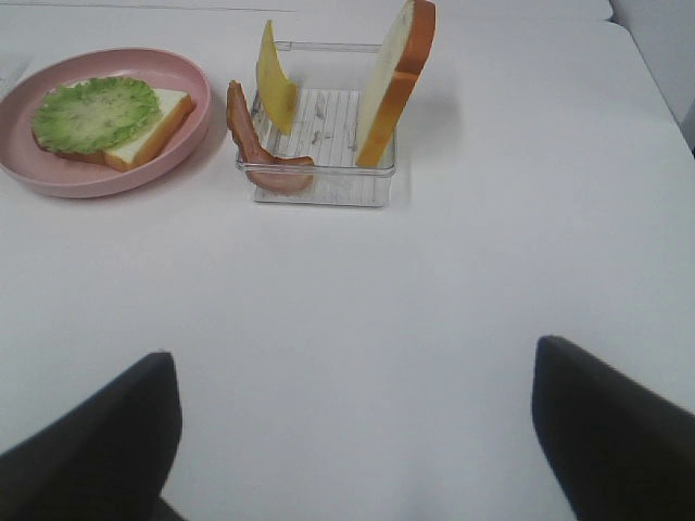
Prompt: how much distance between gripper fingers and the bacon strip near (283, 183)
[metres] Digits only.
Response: 0.358

